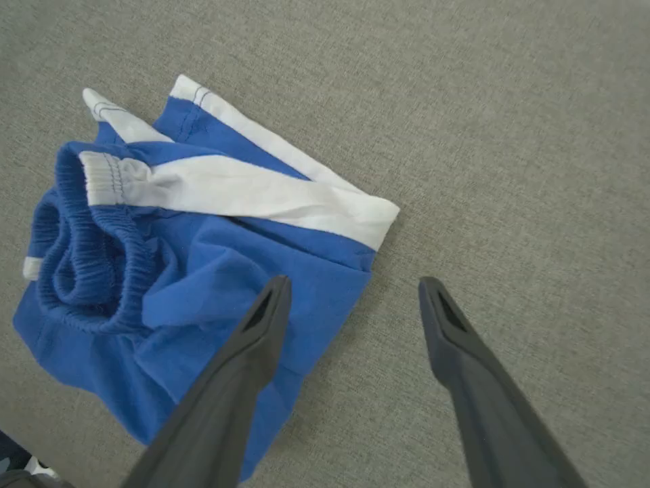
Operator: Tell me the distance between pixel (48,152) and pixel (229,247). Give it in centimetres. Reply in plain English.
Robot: That's roughly 15.0 cm.
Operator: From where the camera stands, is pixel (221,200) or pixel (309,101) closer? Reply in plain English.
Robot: It looks like pixel (221,200) is nearer.
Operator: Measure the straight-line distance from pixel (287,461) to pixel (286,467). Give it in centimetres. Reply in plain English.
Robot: Around 0.3 cm, point to point.
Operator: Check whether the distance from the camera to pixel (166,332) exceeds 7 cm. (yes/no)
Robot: yes
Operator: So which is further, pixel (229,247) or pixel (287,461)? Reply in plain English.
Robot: Probably pixel (287,461).
